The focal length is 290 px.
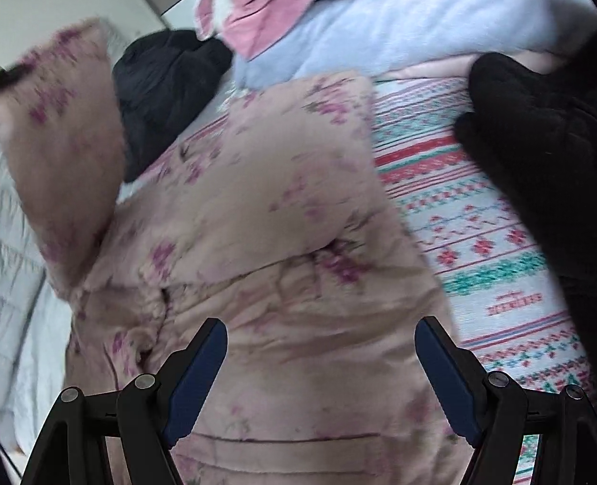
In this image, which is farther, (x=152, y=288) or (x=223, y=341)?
(x=152, y=288)

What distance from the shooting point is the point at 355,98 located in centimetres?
26.3

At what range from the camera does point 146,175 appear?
1.980ft

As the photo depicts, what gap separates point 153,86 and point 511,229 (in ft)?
2.378

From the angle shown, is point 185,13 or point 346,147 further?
point 185,13

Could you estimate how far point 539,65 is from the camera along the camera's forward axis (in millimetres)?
196

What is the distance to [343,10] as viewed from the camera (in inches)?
11.30

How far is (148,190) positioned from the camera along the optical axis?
16.69 inches

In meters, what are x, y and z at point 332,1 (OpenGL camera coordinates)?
(0.038, 0.318, -0.288)

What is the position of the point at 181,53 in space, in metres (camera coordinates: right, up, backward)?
(-0.302, 0.465, -0.577)

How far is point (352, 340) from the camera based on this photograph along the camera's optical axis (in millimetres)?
161

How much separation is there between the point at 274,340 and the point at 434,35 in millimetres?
349

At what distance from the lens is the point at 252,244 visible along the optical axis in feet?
0.769

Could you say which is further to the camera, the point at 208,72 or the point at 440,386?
the point at 208,72

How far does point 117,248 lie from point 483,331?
1.476 ft

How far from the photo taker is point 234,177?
0.289m

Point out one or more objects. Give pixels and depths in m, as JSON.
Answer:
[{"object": "patterned sheet", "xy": [473, 250], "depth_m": 0.186}]

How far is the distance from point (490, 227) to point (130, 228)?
17.37 inches
